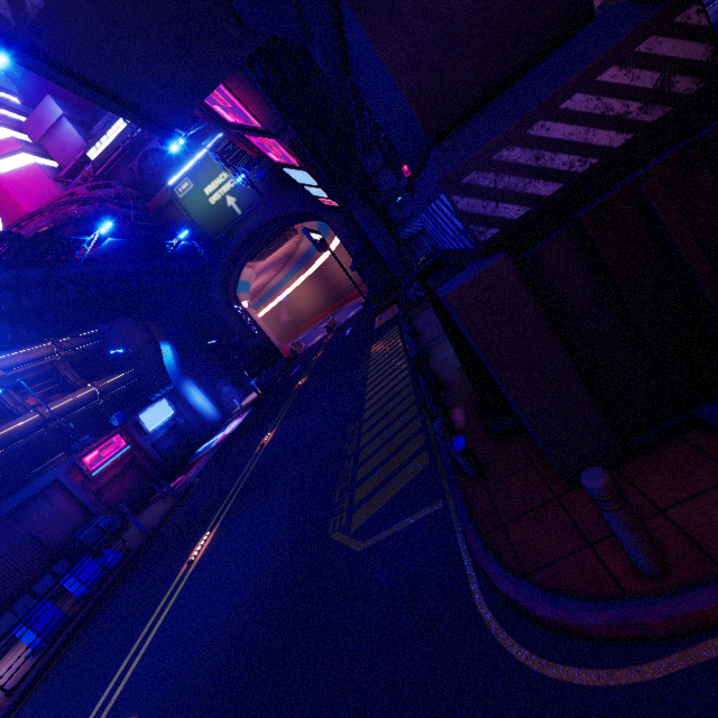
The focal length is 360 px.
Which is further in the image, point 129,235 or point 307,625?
point 129,235

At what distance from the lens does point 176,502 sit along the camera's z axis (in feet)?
53.8

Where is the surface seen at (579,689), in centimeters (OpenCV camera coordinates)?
(174, 261, 283)

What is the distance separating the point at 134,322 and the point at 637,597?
3871 cm

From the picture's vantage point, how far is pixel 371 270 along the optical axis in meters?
31.6

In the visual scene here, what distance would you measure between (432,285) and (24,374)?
33.8 metres

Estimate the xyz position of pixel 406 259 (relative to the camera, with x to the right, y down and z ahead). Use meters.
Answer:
(3.84, -7.99, 28.89)

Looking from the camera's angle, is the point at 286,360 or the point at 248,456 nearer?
the point at 248,456

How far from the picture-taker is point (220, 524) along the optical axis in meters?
10.9

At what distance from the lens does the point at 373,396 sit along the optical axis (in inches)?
470

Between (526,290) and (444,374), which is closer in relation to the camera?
(526,290)

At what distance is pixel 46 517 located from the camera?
57.7 ft

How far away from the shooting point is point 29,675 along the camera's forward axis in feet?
32.3

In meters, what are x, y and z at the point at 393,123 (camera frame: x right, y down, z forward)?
(0.49, -3.34, 5.10)

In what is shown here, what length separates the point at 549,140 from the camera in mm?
3643

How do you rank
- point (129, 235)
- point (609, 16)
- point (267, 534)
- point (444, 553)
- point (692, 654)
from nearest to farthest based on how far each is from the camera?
point (692, 654)
point (609, 16)
point (444, 553)
point (267, 534)
point (129, 235)

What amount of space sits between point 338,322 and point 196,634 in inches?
1450

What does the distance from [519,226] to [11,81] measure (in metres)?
58.3

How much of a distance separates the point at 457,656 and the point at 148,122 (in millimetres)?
8522

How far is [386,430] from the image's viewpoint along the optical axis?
9078 mm

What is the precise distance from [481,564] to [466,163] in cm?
438

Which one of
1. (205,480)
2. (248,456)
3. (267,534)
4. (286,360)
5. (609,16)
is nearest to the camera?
(609,16)

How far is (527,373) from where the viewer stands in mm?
3809
